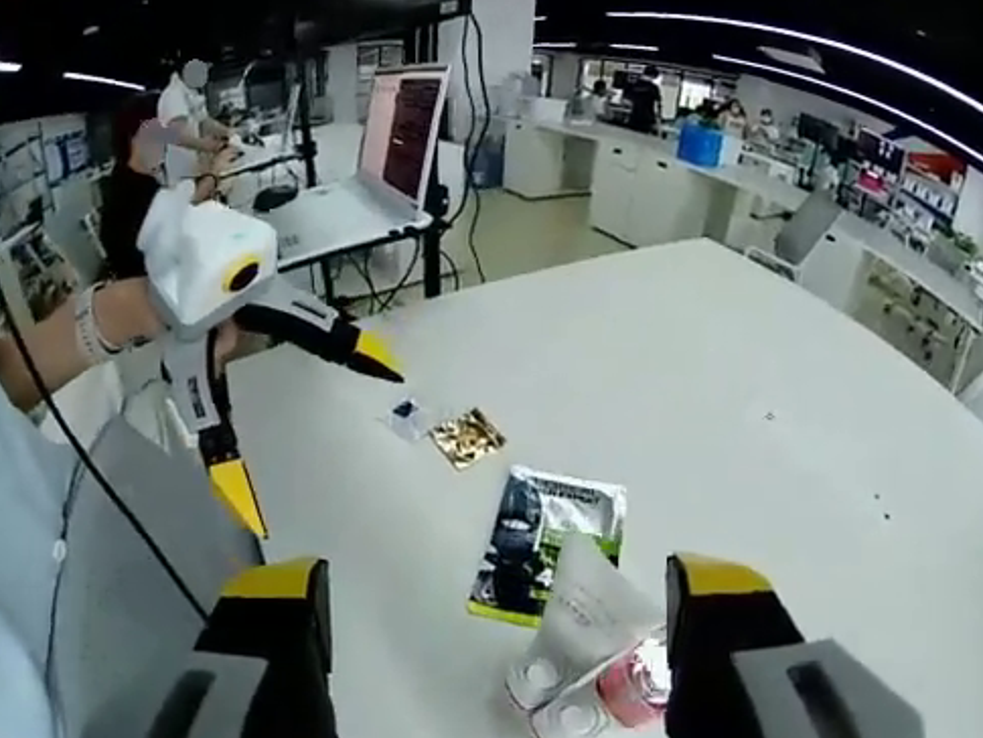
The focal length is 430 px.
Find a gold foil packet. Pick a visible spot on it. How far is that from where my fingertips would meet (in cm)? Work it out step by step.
Where the fingertips would meet: pixel (535, 544), depth ~ 12.8 cm
Gold foil packet: pixel (467, 436), depth ~ 45.6 cm
Ahead = object depth - fingertip depth = 45.6 - 12.8 = 32.8 cm
Right of the fingertips ~ -4.7 cm
Down from the fingertips ~ 1.6 cm
Straight-line distance = sqrt(ahead**2 + right**2 + down**2) = sqrt(32.8**2 + (-4.7)**2 + 1.6**2) = 33.2 cm
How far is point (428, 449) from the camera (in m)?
0.438
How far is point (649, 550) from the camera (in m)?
0.348
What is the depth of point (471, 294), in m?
0.706
